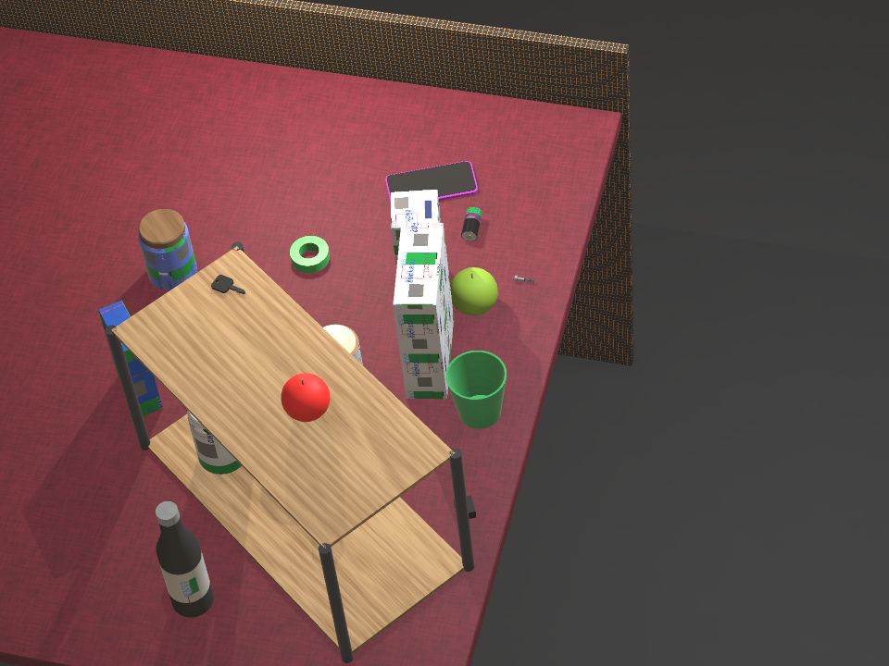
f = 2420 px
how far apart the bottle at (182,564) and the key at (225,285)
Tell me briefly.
Best guess: 0.40 meters.
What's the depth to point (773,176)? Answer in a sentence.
The depth is 4.75 meters.
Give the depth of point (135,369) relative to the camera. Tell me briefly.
Looks like 3.55 meters.
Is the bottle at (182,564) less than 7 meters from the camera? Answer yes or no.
Yes.
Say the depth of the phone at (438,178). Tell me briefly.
Roughly 3.88 meters from the viewpoint.
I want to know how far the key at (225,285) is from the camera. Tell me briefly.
Roughly 3.41 meters.
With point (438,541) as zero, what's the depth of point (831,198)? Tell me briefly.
1.24 meters farther.
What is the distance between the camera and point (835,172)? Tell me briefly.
Around 4.74 meters.
